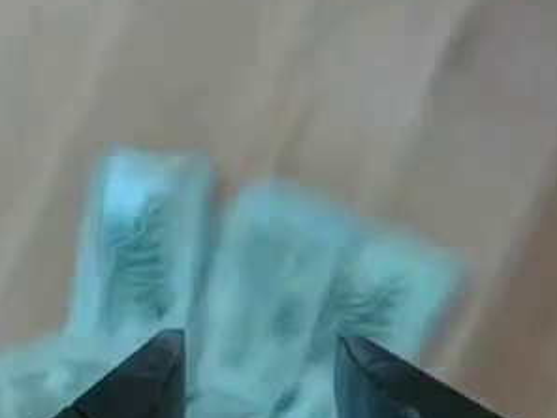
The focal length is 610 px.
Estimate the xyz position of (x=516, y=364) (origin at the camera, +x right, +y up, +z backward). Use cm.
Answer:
(7.3, -4.8, -19.3)

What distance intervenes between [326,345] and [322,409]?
0.02m

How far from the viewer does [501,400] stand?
0.627 feet

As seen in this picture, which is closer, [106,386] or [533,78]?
[106,386]

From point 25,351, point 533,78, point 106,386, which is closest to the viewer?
point 106,386

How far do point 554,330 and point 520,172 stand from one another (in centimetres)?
5.0

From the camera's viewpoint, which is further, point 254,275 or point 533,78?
point 533,78

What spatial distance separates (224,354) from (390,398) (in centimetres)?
9.4

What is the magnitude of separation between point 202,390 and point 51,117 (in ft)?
0.31

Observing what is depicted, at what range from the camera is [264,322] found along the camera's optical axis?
0.18m

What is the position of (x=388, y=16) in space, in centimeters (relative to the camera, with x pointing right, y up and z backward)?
(3.3, 5.8, -19.6)

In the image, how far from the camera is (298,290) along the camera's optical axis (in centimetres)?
17.9

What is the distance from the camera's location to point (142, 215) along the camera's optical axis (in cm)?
18.0

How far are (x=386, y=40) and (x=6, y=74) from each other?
11.6 cm

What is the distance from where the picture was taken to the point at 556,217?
198 millimetres

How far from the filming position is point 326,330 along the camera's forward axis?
0.591 ft

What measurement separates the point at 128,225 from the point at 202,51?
5.7 cm

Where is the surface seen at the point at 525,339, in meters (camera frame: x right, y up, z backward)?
(0.075, -0.041, -0.194)

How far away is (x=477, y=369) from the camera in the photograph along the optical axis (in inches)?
7.52

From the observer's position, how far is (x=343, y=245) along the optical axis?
0.18m

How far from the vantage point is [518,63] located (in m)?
0.20

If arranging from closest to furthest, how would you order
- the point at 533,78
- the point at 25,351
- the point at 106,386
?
the point at 106,386 < the point at 25,351 < the point at 533,78
